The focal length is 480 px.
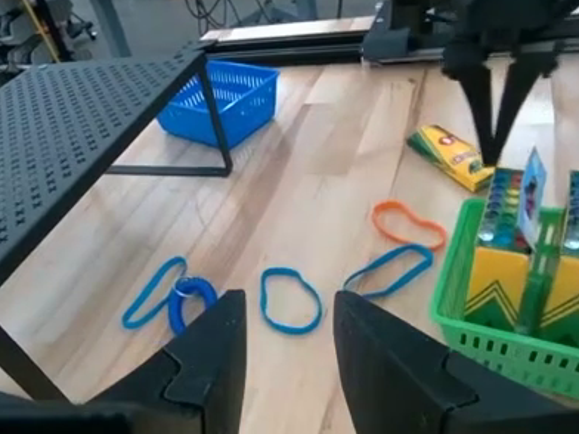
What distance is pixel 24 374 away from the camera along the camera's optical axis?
0.879 ft

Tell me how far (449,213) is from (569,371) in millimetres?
183

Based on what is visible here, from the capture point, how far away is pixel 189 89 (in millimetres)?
637

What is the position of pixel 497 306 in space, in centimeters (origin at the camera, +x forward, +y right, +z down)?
(26.9, 11.2, 4.9)

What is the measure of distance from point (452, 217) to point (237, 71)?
12.99 inches

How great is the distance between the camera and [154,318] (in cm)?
38.0

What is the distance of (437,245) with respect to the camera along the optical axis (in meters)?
0.391

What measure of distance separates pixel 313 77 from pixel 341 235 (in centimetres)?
33.7

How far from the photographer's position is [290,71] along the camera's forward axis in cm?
71.6

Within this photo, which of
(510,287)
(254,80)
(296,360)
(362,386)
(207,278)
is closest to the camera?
(362,386)

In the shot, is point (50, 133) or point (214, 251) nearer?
point (50, 133)

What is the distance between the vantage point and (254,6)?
3.114m

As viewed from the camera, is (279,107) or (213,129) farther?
(279,107)

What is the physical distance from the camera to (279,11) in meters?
3.024

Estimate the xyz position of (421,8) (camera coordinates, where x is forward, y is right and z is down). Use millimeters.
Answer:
(631, 166, -266)

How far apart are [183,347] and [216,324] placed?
0.011m

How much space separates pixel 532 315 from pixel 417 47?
212mm

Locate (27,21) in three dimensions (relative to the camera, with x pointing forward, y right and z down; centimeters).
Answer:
(260.7, -148.4, -110.9)

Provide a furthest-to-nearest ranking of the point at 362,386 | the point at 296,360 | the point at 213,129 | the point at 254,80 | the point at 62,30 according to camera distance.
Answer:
the point at 62,30 > the point at 254,80 > the point at 213,129 > the point at 296,360 > the point at 362,386

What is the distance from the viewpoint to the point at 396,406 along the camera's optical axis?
73mm

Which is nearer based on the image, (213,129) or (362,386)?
(362,386)

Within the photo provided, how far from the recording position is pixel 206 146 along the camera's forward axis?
1.918 feet

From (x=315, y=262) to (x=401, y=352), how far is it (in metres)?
0.327
